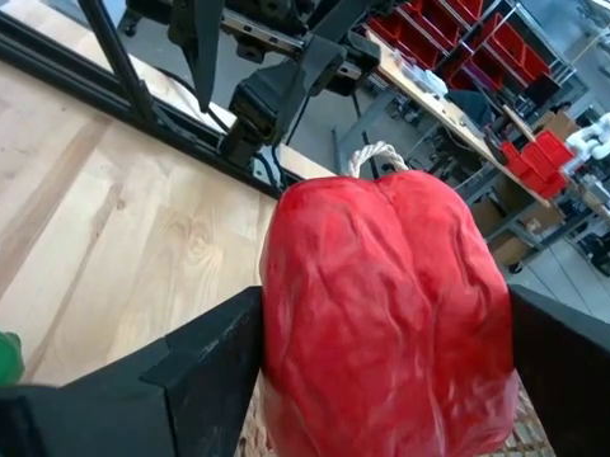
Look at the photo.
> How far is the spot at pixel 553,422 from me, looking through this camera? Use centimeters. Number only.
7.8
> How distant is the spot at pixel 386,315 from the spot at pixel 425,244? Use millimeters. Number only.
21
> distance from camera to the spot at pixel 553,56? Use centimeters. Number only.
442.9
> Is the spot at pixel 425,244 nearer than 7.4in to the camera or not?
Yep.
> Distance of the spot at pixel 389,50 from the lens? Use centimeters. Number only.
271.8
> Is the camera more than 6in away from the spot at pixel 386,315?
Nope.
